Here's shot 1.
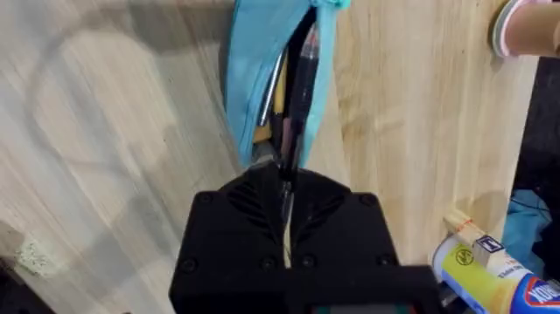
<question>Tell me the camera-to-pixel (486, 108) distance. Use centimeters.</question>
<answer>45.7 cm.</answer>
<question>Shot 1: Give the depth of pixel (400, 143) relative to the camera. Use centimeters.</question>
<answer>43.0 cm.</answer>
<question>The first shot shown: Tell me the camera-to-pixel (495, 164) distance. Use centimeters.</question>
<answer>52.2 cm.</answer>
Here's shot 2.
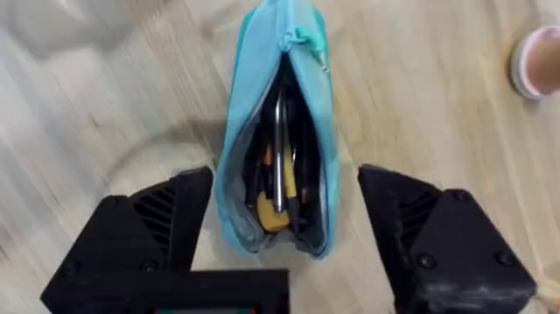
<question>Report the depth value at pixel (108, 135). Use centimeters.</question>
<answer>29.3 cm.</answer>
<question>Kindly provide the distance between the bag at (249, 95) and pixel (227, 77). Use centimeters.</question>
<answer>8.0 cm.</answer>
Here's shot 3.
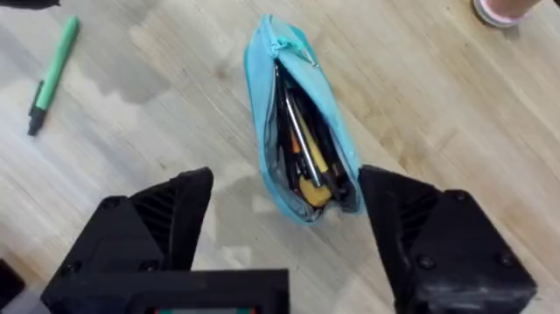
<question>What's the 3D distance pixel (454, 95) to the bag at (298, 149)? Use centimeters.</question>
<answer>22.3 cm.</answer>
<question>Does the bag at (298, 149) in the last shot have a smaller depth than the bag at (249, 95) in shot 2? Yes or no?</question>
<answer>No.</answer>
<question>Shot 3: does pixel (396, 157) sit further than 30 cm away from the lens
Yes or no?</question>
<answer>Yes.</answer>
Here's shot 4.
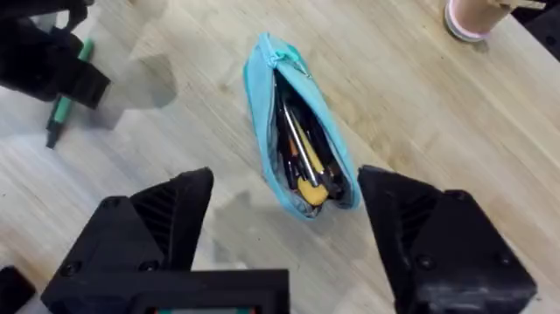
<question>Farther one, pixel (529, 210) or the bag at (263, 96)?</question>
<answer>Pixel (529, 210).</answer>
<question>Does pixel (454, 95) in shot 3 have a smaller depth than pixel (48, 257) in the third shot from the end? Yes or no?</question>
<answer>No.</answer>
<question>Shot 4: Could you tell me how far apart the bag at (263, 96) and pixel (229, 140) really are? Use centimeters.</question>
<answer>8.1 cm.</answer>
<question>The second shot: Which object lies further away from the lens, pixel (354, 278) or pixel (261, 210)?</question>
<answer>Pixel (354, 278).</answer>
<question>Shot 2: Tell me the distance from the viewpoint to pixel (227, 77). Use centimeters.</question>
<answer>30.7 cm.</answer>
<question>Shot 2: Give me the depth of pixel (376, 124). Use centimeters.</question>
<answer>34.9 cm.</answer>
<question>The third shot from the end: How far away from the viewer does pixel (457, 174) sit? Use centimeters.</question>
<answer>38.1 cm.</answer>
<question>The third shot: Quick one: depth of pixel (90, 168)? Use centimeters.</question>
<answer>37.1 cm.</answer>
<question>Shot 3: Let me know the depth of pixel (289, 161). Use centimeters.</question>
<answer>36.4 cm.</answer>
